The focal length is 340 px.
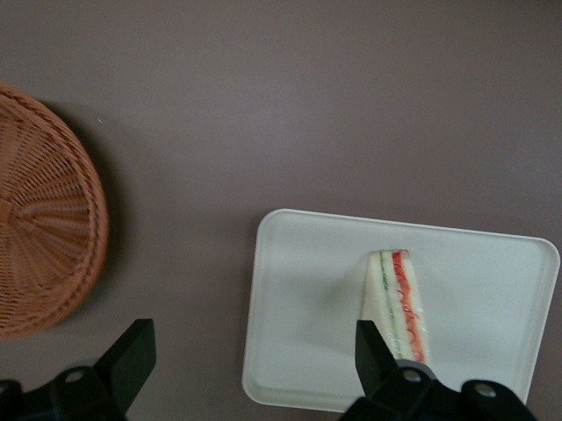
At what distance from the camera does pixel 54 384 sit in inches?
3.93

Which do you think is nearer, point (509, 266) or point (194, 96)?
point (194, 96)

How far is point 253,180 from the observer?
417 mm

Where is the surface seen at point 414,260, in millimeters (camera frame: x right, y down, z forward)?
(166, 57, 430)

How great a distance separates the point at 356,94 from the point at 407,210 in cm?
15.4

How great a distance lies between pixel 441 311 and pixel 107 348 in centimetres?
44.2

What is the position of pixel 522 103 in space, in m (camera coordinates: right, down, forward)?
(0.282, -0.132, 0.399)

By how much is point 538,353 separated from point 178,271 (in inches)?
19.02

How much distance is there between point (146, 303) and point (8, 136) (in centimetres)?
25.6

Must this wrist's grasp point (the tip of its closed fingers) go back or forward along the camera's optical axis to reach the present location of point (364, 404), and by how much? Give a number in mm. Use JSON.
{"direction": "back", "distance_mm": 79}

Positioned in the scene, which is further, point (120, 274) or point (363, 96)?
point (120, 274)

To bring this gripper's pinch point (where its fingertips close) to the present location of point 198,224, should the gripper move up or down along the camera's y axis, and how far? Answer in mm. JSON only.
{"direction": "up", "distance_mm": 40}

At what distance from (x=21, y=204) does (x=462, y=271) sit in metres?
0.551

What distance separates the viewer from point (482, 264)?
1.409 feet

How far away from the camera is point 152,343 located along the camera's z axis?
0.469 ft

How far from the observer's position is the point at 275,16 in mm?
388

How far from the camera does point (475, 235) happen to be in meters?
0.424

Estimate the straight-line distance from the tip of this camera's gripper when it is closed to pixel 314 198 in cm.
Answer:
27.1

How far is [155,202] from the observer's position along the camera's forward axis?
42.1 cm

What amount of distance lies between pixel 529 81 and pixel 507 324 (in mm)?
302

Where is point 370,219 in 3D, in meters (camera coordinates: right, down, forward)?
(0.107, 0.006, 0.420)

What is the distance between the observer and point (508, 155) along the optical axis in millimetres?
409

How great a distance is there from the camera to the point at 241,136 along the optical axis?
0.409 meters

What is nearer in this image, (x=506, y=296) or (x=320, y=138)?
(x=320, y=138)

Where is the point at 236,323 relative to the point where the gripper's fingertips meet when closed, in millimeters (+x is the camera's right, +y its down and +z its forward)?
(-49, 89, 281)
